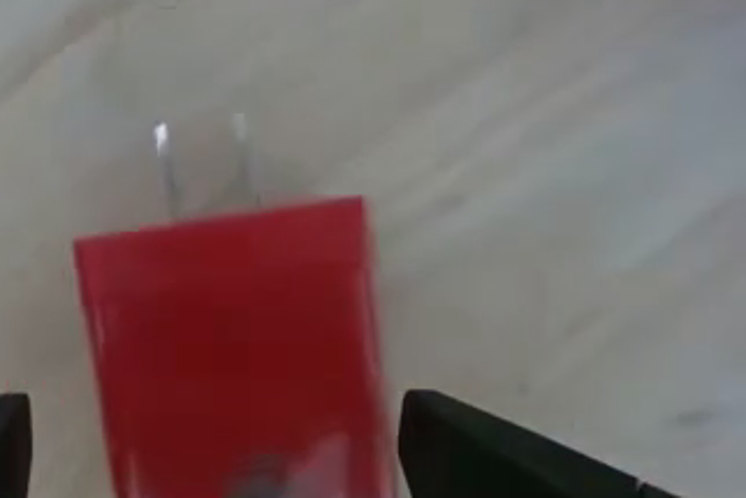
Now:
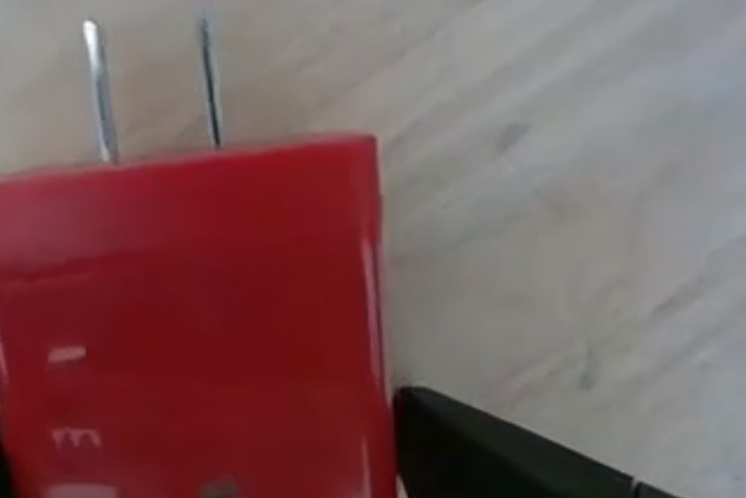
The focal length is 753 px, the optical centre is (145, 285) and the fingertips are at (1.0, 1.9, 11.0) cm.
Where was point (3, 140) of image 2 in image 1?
[80, 207]
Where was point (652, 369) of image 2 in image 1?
[568, 373]
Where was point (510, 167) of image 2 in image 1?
[451, 227]
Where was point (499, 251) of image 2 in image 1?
[446, 286]
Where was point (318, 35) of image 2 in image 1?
[314, 130]
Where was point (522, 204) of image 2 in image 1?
[460, 253]
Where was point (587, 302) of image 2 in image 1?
[512, 323]
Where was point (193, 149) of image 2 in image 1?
[233, 210]
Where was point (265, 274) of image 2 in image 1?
[286, 300]
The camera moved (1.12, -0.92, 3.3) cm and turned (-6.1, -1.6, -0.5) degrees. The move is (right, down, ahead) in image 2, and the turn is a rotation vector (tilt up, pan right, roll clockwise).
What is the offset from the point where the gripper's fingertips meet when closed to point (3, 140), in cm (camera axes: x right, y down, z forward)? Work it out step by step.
Match in image 1: (80, 207)
Lens distortion: small
With the camera's turn undone = (80, 207) rotated by (6.1, 1.6, 0.5) degrees = (101, 125)
Parallax in x = 101 - 3 = 98 px
Pixels from centre = 101 - 145 = -44 px
Depth = (focal length * move right - pixels from centre * move ahead) / parallax = (753 * 1.12 - (-44) * 3.3) / 98 = (843.36 - (-145.2)) / 98 = 988.56 / 98 = 10.1 cm
Right of the camera = (x - centre x) * depth / focal length = (3 - 145) * 10.1 / 753 = -1.9 cm
Down from the camera = (y - centre y) * depth / focal length = (140 - 285) * 10.1 / 753 = -1.9 cm
Offset = (right, down, depth) - fingertips = (-1.9, -1.9, 10.1) - (1.0, 1.9, 11.0) = (-2.9, -3.8, -0.9) cm
Between the fingers? no
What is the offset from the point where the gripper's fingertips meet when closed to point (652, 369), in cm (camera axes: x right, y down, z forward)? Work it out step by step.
Match in image 1: (568, 373)
Lens distortion: small
With the camera's turn undone = (568, 373) rotated by (6.1, 1.6, 0.5) degrees = (593, 297)
Parallax in y = 297 - 369 = -72 px
Pixels from centre = 297 - 285 = 12 px
Depth = (focal length * move down - pixels from centre * move ahead) / parallax = (753 * (-0.92) - 12 * 3.3) / (-72) = (-692.76 - 39.6) / (-72) = -732.36 / (-72) = 10.2 cm
Right of the camera = (x - centre x) * depth / focal length = (652 - 145) * 10.2 / 753 = 6.9 cm
Down from the camera = (y - centre y) * depth / focal length = (369 - 285) * 10.2 / 753 = 1.1 cm
Offset = (right, down, depth) - fingertips = (6.9, 1.1, 10.2) - (1.0, 1.9, 11.0) = (5.9, -0.8, -0.8) cm
Between the fingers? no
